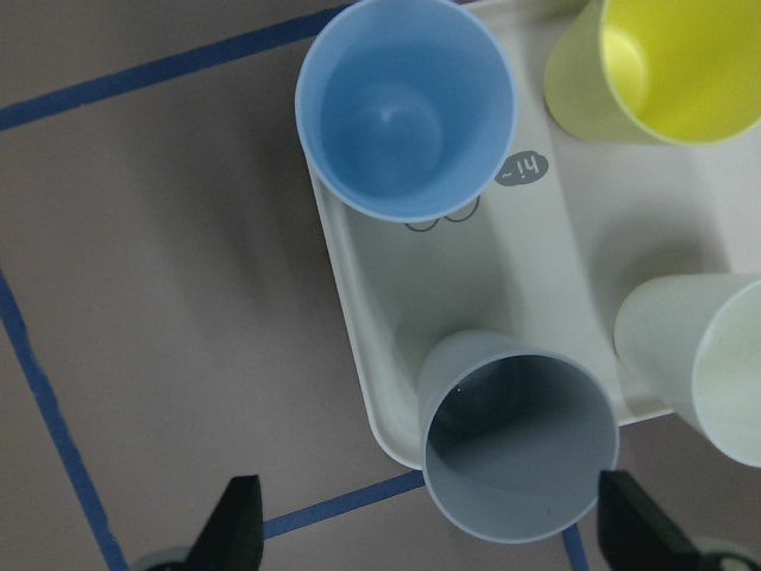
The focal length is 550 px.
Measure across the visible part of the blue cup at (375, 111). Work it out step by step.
Actual size ≈ 7.6 cm
Edges: (296, 111), (515, 111)
Apparent size = 515 − 296 = 219 px
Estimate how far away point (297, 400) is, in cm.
28.6
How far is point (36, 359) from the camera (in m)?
0.271
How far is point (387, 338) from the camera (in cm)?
28.4
